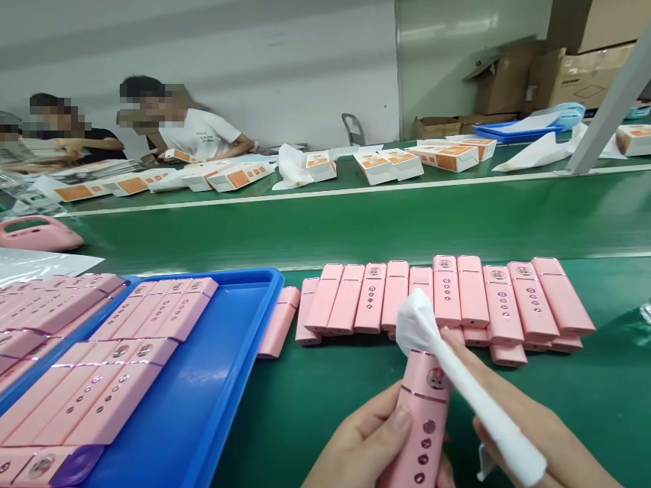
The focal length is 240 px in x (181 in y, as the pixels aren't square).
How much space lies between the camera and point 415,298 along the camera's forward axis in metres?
0.20

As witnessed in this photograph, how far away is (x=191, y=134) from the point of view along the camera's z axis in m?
1.69

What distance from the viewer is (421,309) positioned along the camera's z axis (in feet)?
0.62

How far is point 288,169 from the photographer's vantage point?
2.861 feet

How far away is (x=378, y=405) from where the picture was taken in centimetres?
17.5

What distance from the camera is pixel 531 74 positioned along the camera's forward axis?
69.96 inches

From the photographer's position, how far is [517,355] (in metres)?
0.22

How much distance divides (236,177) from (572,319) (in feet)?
3.20

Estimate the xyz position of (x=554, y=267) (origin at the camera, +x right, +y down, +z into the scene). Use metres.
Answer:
(0.284, 0.038, 0.259)

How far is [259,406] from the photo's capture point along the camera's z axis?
10.40 inches

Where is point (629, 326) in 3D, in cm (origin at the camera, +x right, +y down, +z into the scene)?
(35.8, 13.0, 23.1)

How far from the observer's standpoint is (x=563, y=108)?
0.92 metres

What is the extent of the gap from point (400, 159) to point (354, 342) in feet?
2.23

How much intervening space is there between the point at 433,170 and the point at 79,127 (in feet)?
5.97

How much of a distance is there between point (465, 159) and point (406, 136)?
265.3 centimetres

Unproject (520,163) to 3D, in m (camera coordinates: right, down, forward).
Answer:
(0.551, -0.305, 0.609)
